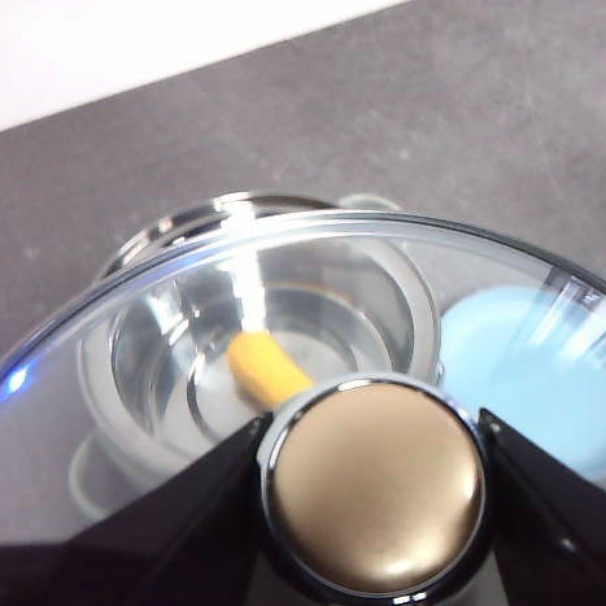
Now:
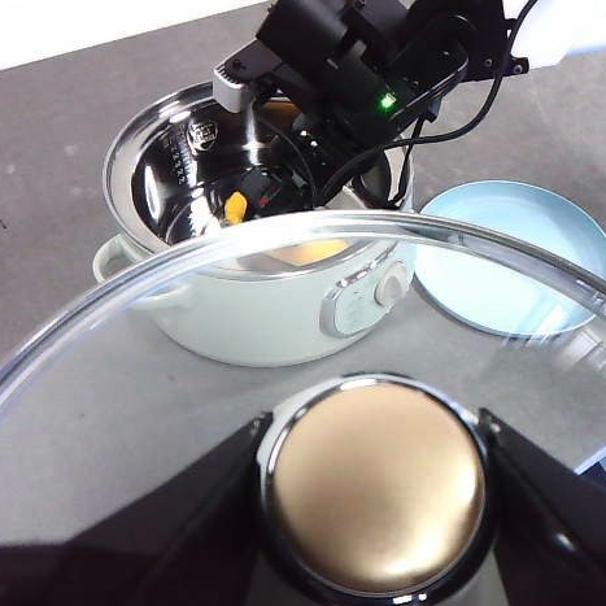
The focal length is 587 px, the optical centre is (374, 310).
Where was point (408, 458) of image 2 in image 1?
moved
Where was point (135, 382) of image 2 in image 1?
hidden
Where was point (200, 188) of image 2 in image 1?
[184, 323]
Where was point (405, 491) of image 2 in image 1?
moved
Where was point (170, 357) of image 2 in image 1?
hidden
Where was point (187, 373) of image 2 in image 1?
hidden
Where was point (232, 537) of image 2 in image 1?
on the gripper
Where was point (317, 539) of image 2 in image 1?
moved
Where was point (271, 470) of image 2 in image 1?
moved
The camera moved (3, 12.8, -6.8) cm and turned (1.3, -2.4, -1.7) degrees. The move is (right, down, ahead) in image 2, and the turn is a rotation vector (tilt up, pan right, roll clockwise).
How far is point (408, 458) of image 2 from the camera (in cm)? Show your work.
In image 1: it moved, so can't triangulate
Depth by eye ≈ 9.9 cm
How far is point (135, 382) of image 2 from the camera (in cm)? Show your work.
In image 1: hidden, so can't triangulate
Depth by eye ≈ 49.3 cm
